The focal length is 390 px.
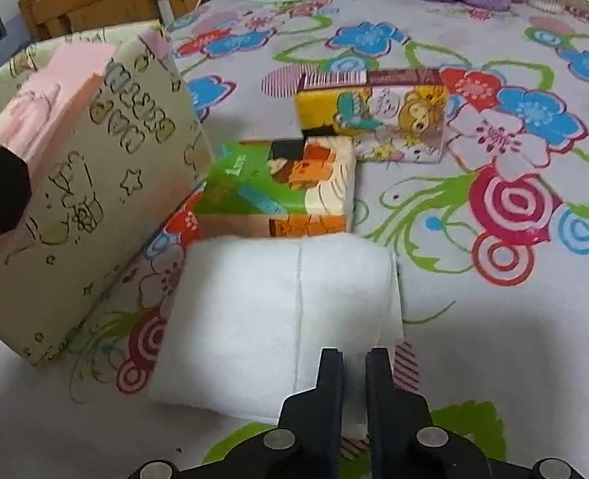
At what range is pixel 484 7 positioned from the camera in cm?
36.3

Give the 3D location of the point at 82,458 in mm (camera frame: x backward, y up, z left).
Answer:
(-136, -92, 97)

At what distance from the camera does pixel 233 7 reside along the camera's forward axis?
1.555 feet

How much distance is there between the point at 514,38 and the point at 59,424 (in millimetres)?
458

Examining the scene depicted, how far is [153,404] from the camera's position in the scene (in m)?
0.148

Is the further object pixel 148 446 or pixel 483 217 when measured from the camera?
pixel 483 217

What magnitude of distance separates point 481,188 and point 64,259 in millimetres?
208

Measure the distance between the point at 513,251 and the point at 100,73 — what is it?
0.570ft

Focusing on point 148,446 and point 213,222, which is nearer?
point 148,446

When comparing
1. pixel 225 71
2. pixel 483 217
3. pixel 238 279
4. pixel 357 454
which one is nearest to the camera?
pixel 357 454

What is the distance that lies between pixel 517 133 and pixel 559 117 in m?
0.045

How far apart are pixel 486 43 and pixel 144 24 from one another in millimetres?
293

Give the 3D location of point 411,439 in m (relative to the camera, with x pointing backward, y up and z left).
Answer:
(-0.072, -0.042, -0.024)

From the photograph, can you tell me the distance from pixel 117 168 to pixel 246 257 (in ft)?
0.254

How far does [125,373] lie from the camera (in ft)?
0.522

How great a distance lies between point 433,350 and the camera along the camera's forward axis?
0.141 meters

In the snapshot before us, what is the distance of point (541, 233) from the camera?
163mm

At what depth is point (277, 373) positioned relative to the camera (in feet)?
0.428

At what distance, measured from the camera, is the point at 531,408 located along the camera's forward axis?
11.6 centimetres

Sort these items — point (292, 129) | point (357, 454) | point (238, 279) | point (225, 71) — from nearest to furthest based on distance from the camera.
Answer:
point (357, 454)
point (238, 279)
point (292, 129)
point (225, 71)

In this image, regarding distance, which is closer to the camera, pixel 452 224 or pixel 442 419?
pixel 442 419

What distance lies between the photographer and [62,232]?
0.506 ft

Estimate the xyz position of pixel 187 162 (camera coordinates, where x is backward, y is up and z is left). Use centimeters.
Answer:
(-21.0, 4.2, 6.0)
